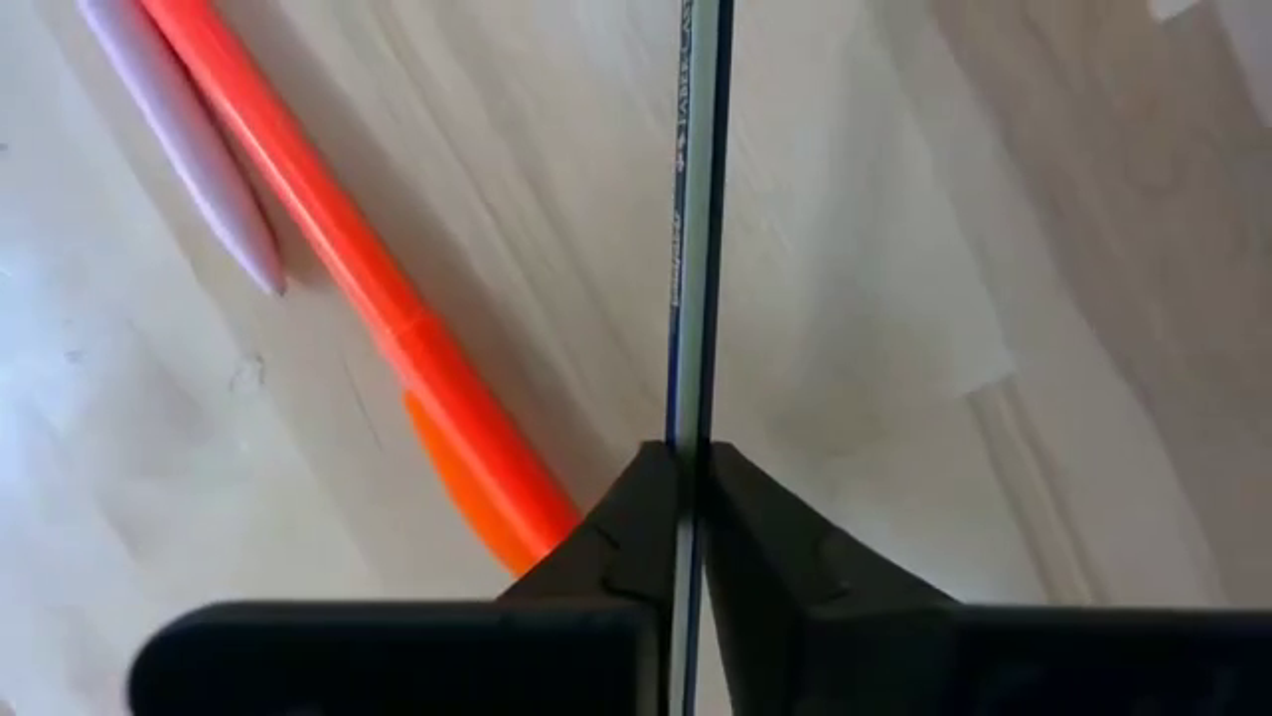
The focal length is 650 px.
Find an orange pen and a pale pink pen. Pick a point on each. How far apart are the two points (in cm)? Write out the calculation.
Orange pen: at (509, 498), depth ≈ 12.2 cm
Pale pink pen: at (148, 66), depth ≈ 11.7 cm
Offset across the image ≈ 10.4 cm
Depth offset = 12.2 - 11.7 = 0.5 cm
Straight-line distance = √(offset across the image² + depth offset²) = √(10.4² + 0.5²) = 10.4 cm
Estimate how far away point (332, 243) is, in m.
0.118
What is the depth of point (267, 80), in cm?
11.8
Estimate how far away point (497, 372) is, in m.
0.127
